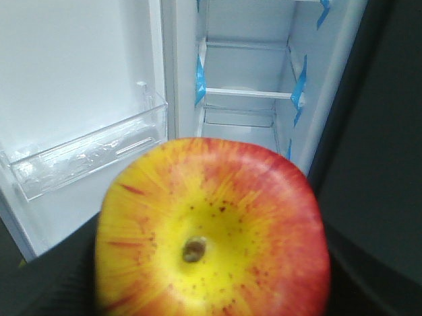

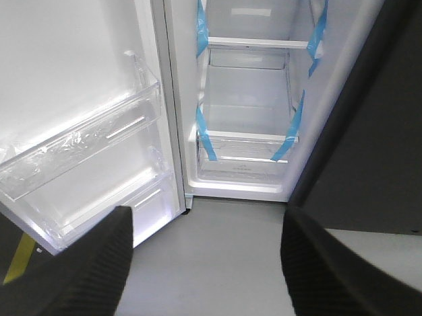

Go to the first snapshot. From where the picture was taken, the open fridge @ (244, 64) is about 120.1 cm away.
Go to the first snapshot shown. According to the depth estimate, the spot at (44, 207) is 62.8 cm from the camera.
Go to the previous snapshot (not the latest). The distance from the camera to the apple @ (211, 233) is 8.6 cm.
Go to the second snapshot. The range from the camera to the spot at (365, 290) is 7.1 cm.
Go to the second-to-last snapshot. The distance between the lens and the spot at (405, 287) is 7.6 cm.
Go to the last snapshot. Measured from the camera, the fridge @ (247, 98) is 126.5 cm away.
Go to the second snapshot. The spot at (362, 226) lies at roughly 113.7 cm from the camera.
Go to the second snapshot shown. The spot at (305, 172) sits 95.6 cm from the camera.
